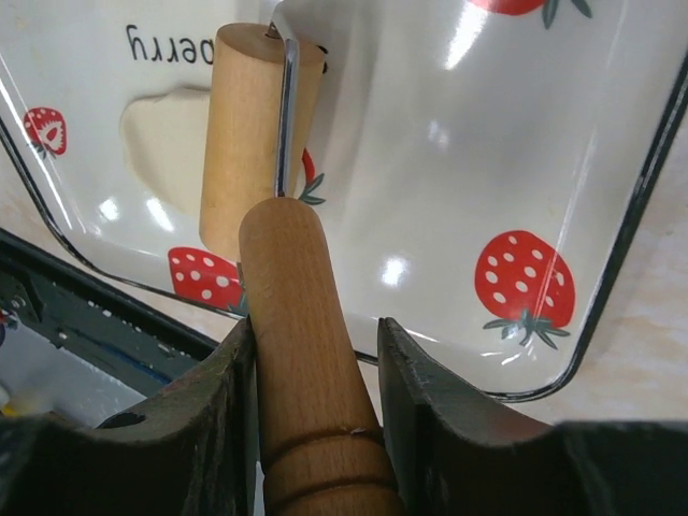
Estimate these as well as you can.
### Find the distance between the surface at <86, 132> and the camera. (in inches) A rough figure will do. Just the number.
11

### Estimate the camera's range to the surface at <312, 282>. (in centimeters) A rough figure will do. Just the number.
13

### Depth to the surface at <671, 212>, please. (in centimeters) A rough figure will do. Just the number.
17

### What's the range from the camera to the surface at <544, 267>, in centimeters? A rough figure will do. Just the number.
20

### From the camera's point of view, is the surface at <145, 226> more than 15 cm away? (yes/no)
Yes

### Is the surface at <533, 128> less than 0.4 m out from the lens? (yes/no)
Yes

